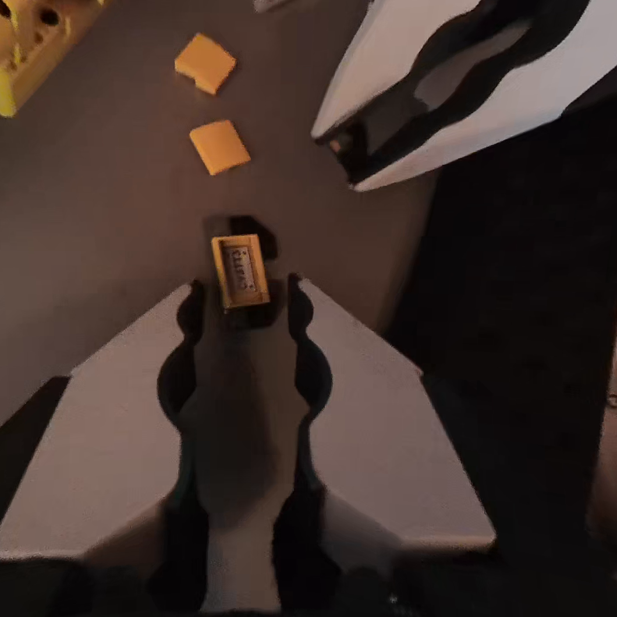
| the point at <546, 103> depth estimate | 15.1 centimetres |
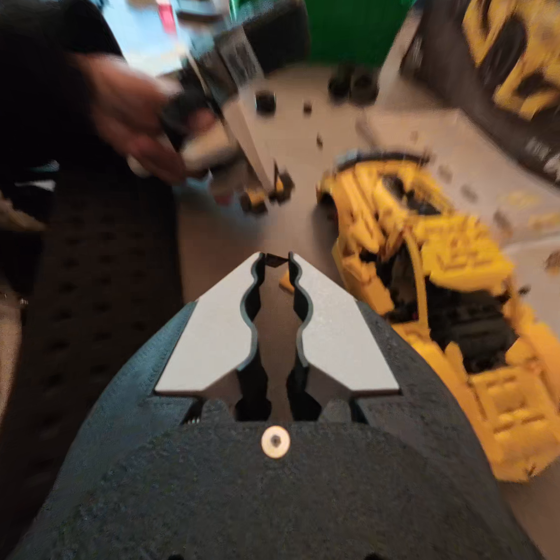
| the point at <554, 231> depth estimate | 27.6 centimetres |
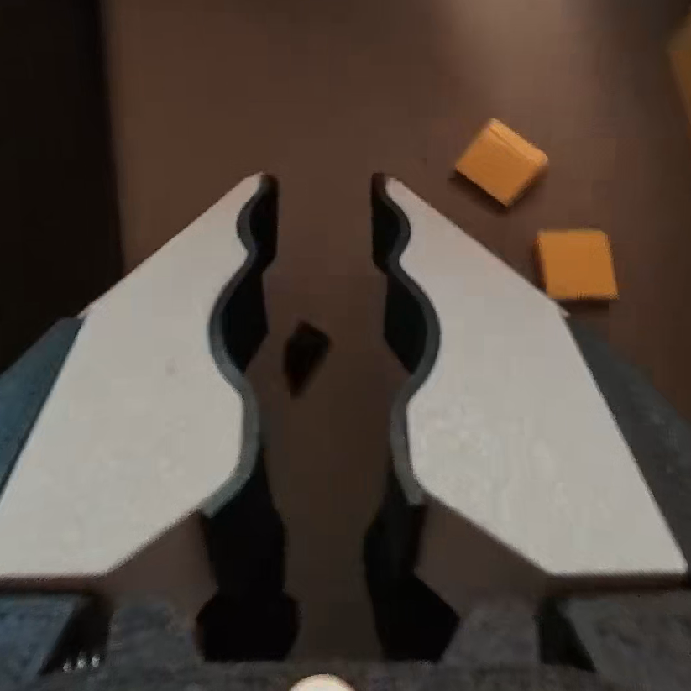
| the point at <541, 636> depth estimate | 6.9 centimetres |
